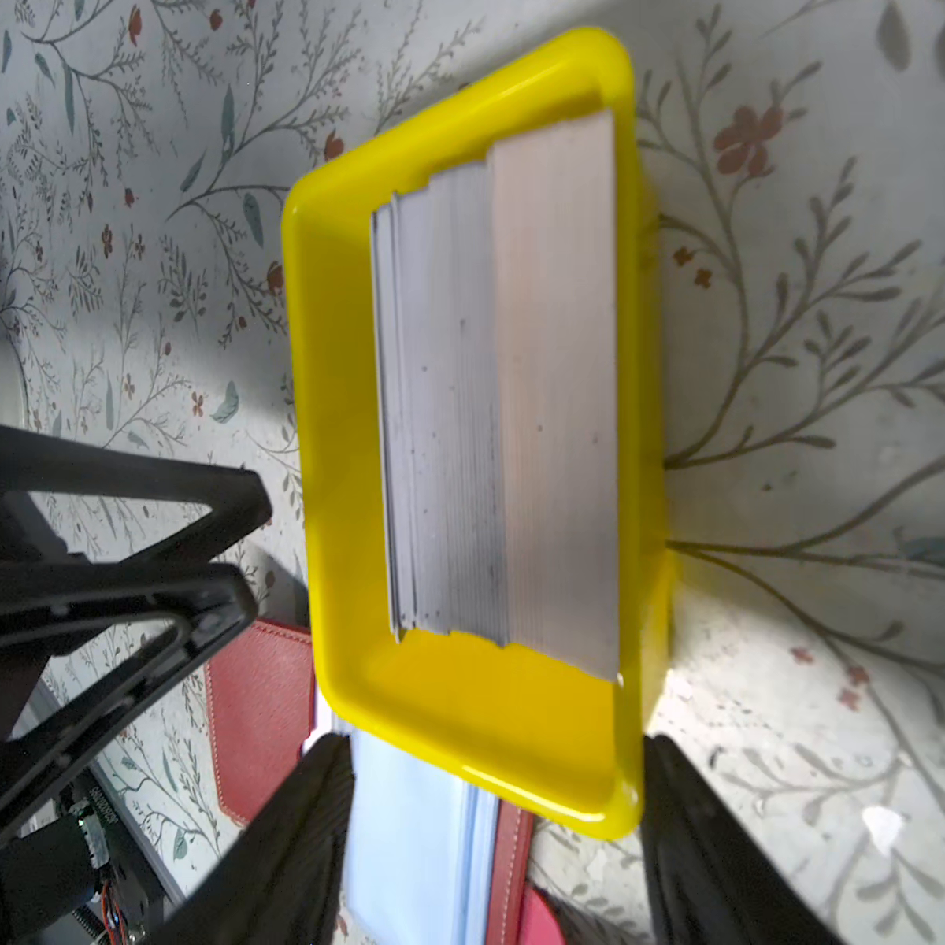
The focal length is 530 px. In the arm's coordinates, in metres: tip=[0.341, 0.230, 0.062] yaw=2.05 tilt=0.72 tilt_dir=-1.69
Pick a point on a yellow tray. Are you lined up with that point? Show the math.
Yellow tray: at (456, 713)
Spot straight below the gripper: (621, 661)
Offset right in the picture ≈ -0.028 m
Offset up in the picture ≈ -0.008 m
Picture right, in the arm's axes = (cos(yaw), sin(yaw)) = (cos(2.05), sin(2.05)) = (-0.461, 0.887)
Picture up, in the arm's axes = (-sin(yaw), cos(yaw)) = (-0.887, -0.461)
Move = offset right × picture right + offset up × picture up = -0.028 × (-0.461, 0.887) + (-0.008) × (-0.887, -0.461) = (0.020, -0.021) m
New position = tip + move = (0.341, 0.230) + (0.020, -0.021) = (0.361, 0.209) m
Length of the move = √(0.020² + (-0.021)²) = 0.029 m
Lined up (within 0.02 m)? 0.029 ≥ 0.02, so no
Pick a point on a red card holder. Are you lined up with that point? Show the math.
Red card holder: at (262, 667)
Spot straight below the gripper: (621, 661)
Offset right in the picture ≈ -0.150 m
Offset up in the picture ≈ -0.038 m
Picture right, in the arm's axes = (cos(yaw), sin(yaw)) = (cos(2.05), sin(2.05)) = (-0.461, 0.887)
Picture up, in the arm's axes = (-sin(yaw), cos(yaw)) = (-0.887, -0.461)
Move = offset right × picture right + offset up × picture up = -0.150 × (-0.461, 0.887) + (-0.038) × (-0.887, -0.461) = (0.103, -0.116) m
New position = tip + move = (0.341, 0.230) + (0.103, -0.116) = (0.444, 0.114) m
Length of the move = √(0.103² + (-0.116)²) = 0.155 m
Lined up (within 0.02 m)? 0.155 ≥ 0.02, so no
